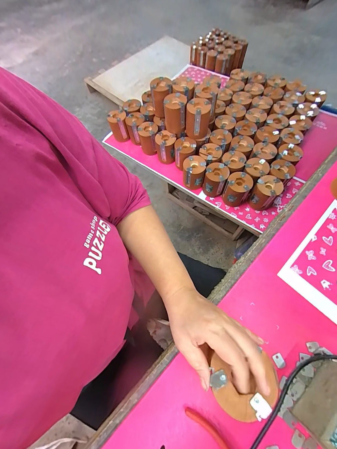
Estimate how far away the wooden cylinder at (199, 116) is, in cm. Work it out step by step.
Endpoints: (199, 97), (196, 139)
Physical size ≈ 14.7 cm
Size in the image = sqrt((199 - 196)^2 + (139 - 97)^2) = 42 px
Focal length ≈ 190 px
Depth = focal length * physical size / size in the image = 190 * 14.7 / 42 = 66.5 cm
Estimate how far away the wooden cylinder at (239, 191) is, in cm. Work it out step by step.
Endpoints: (244, 172), (230, 206)
Physical size ≈ 12.8 cm
Size in the image = sqrt((244 - 230)^2 + (206 - 172)^2) = 37 px
Depth = focal length * physical size / size in the image = 190 * 12.8 / 37 = 65.7 cm
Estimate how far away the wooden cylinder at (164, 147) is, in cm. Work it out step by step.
Endpoints: (165, 130), (165, 164)
Physical size ≈ 13.4 cm
Size in the image = 164 - 130 = 34 px
Depth = focal length * physical size / size in the image = 190 * 13.4 / 34 = 74.9 cm
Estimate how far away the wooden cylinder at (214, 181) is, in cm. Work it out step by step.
Endpoints: (221, 163), (208, 196)
Physical size ≈ 12.8 cm
Size in the image = sqrt((221 - 208)^2 + (196 - 163)^2) = 35 px
Depth = focal length * physical size / size in the image = 190 * 12.8 / 35 = 69.5 cm
